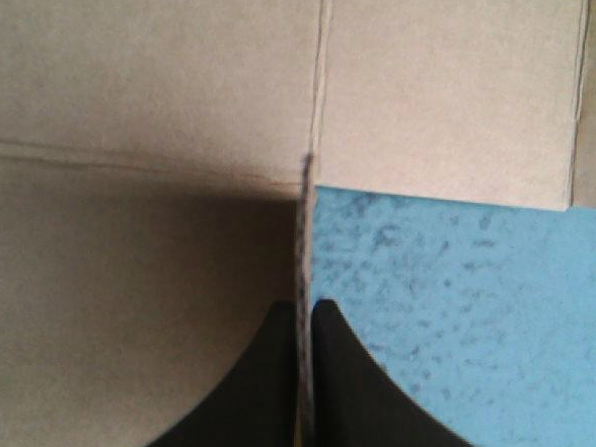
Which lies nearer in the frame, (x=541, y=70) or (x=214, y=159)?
(x=214, y=159)

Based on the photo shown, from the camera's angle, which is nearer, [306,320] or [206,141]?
[306,320]

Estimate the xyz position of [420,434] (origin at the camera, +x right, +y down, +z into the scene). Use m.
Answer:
(0.016, 0.028, 0.069)

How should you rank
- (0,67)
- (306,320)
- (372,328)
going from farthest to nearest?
(372,328), (0,67), (306,320)

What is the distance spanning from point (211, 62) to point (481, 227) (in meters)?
0.12

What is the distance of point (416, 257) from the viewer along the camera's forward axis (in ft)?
0.59

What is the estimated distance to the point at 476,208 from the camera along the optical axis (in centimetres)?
18.8

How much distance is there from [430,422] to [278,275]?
0.10 m

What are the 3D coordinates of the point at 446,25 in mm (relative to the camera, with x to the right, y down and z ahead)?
(52, -70, 176)

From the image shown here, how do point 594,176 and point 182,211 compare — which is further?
point 594,176

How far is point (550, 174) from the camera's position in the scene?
0.643 ft

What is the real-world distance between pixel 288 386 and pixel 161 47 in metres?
0.10

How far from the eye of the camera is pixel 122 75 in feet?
0.47

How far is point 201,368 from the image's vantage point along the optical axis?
0.519ft

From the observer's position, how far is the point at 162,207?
0.15 m

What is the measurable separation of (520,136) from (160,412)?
158 millimetres

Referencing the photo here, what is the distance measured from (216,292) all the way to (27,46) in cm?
8.7

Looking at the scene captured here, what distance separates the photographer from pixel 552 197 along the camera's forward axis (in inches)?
7.79

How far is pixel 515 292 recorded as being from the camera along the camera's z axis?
0.20 m

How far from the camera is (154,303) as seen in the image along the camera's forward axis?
151 mm

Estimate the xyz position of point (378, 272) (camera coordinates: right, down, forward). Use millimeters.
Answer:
(28, 17, 176)

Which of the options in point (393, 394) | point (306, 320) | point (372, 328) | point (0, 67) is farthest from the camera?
point (372, 328)

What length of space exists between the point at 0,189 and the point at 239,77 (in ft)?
0.24
